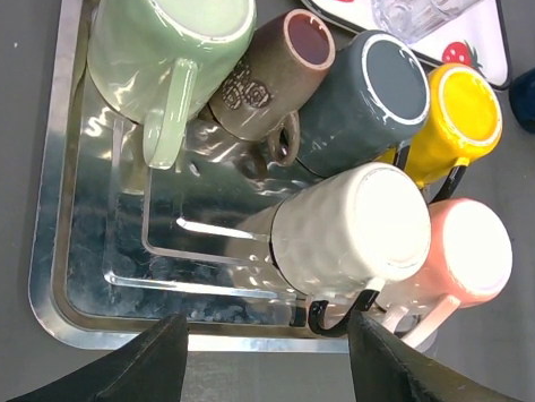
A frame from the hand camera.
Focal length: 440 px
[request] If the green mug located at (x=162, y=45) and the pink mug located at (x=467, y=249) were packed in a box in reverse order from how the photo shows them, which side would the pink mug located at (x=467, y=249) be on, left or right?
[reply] left
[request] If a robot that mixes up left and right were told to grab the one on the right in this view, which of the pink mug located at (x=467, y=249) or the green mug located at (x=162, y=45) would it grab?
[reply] the green mug
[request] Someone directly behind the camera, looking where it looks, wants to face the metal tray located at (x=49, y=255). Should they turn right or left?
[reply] left
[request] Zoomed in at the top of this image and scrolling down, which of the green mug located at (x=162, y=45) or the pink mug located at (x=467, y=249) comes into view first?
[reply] the green mug
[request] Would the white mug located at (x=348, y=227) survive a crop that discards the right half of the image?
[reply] no
